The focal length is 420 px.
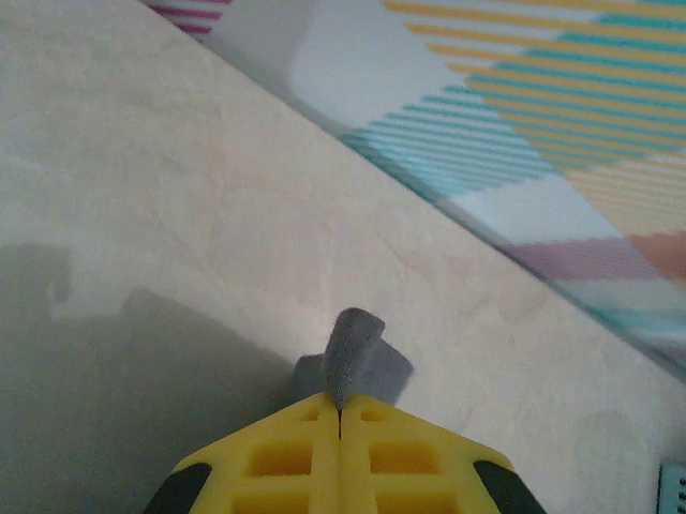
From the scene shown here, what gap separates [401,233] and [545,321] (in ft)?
0.60

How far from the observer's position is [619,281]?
0.34 metres

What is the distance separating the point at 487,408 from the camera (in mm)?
306

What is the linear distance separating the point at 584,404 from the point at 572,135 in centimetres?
31.1

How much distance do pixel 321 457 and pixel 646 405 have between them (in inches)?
22.73

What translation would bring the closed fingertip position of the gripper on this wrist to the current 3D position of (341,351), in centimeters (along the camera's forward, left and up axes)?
(0.4, 0.0, 1.4)

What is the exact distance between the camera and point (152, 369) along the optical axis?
0.566 ft

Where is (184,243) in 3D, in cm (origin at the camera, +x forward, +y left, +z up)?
(18.2, 6.6, 0.6)

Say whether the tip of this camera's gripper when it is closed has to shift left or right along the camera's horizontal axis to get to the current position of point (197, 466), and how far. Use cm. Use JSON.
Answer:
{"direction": "left", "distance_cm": 2.2}

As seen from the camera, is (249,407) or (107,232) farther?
(249,407)

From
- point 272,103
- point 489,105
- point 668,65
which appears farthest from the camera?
point 272,103

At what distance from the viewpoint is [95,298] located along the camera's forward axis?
0.529 feet

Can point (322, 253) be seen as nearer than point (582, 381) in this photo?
Yes

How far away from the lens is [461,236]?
294 mm

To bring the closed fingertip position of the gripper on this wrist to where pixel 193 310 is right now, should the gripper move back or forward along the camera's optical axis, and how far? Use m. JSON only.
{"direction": "forward", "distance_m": 0.090}

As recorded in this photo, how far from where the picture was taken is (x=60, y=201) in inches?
6.12

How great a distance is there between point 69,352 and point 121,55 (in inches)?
4.70

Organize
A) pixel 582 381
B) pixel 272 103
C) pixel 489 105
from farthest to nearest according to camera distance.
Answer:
pixel 582 381, pixel 272 103, pixel 489 105

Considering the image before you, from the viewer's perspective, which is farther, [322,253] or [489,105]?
[322,253]

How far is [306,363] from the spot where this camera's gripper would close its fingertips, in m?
0.12

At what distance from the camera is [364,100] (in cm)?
20.6

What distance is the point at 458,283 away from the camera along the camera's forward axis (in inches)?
11.44

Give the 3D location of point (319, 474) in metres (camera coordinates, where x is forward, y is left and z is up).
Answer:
(0.061, 0.002, -0.032)

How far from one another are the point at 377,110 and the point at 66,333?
0.17m

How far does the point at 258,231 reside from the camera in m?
0.20

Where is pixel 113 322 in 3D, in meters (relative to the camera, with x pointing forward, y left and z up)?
(0.165, 0.088, -0.025)

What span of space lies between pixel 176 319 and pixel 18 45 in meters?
0.12
